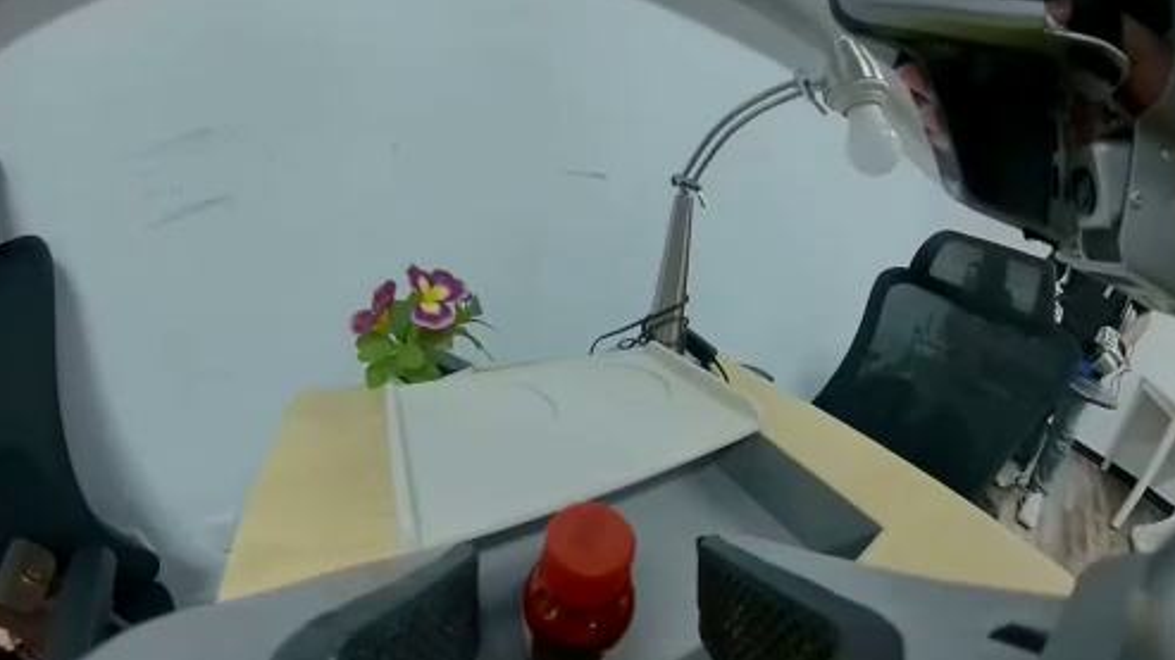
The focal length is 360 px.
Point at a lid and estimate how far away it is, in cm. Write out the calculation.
Location: (589, 539)
Endpoints: (587, 503), (587, 606)
Apparent size = 606 - 503 = 103 px
Physical size ≈ 3.4 cm
Distance = focal length × physical size / apparent size = 360 × 3.4 / 103 = 11.9 cm
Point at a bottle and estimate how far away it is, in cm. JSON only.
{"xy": [577, 594], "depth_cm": 10.5}
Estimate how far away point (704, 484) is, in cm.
28.8
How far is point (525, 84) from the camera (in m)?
0.477
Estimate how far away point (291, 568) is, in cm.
18.4
